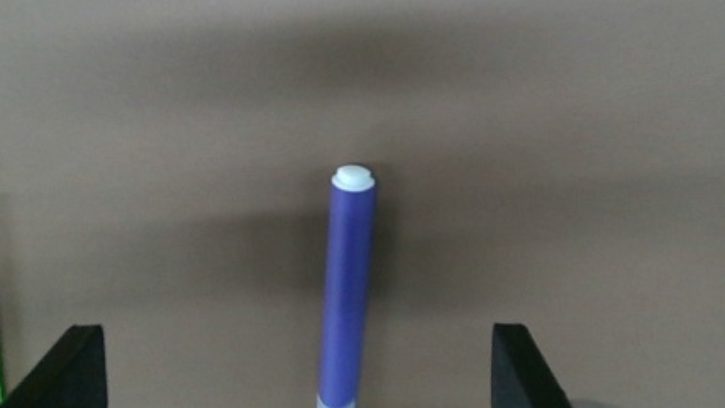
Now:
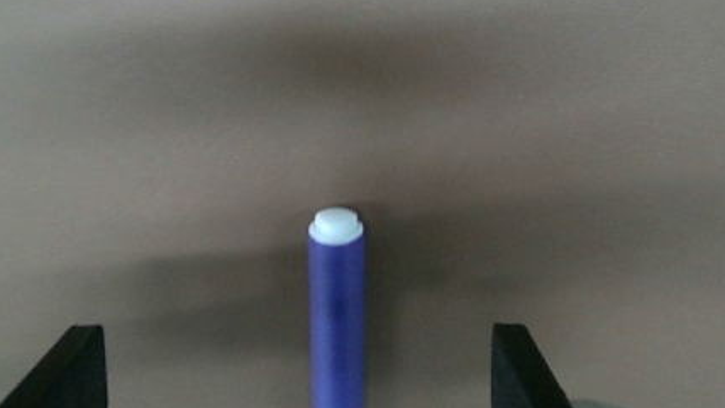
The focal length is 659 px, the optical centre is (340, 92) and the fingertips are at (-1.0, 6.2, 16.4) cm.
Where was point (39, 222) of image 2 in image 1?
[114, 165]
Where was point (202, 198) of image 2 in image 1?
[246, 151]
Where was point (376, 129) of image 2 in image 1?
[390, 105]
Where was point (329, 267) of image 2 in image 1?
[345, 213]
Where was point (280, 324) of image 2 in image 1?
[303, 246]
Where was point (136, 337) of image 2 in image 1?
[182, 260]
